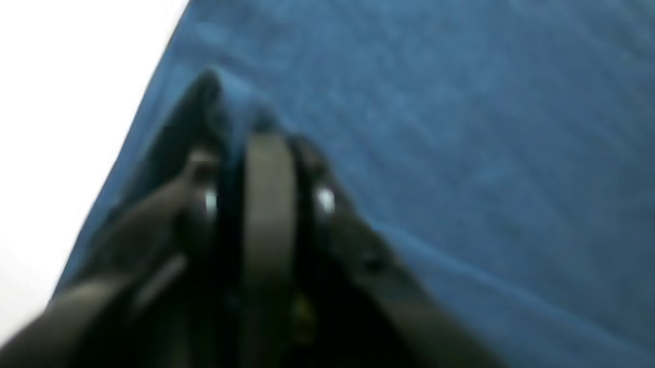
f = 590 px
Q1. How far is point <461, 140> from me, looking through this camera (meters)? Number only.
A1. 0.272

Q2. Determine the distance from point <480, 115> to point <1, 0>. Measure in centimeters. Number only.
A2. 20.3

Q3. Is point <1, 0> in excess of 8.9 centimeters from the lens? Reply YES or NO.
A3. YES.

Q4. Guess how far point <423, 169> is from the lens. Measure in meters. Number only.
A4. 0.260

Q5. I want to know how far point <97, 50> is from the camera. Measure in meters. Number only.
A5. 0.200

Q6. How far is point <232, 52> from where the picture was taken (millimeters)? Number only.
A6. 228

